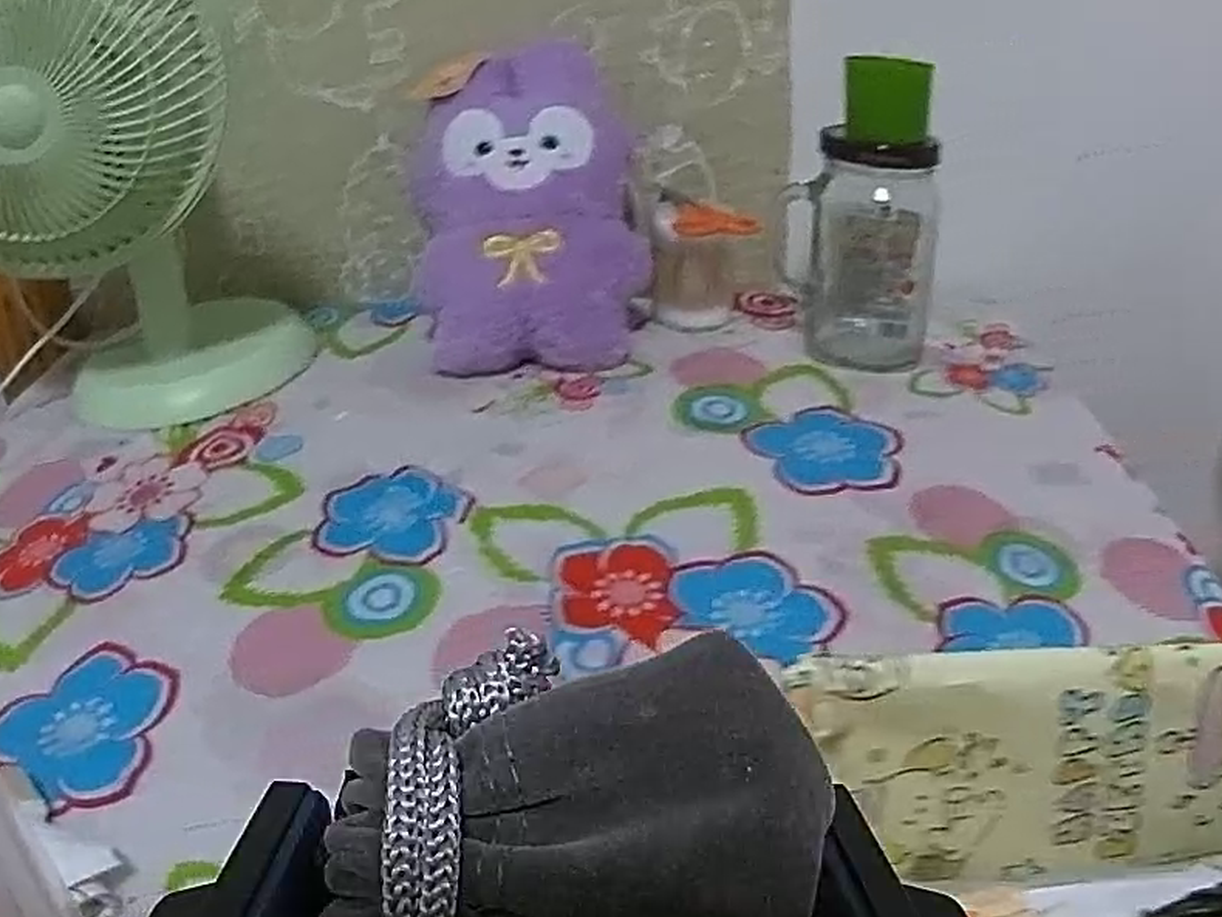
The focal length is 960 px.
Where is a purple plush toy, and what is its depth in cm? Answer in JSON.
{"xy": [528, 215], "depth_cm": 53.2}
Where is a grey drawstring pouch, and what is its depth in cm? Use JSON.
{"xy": [659, 896], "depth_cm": 8.9}
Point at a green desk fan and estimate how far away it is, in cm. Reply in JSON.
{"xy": [48, 122], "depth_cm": 39.5}
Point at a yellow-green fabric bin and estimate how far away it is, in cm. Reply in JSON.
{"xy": [1108, 756], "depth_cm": 21.0}
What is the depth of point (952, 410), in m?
0.51
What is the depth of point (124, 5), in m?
0.38
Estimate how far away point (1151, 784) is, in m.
0.21
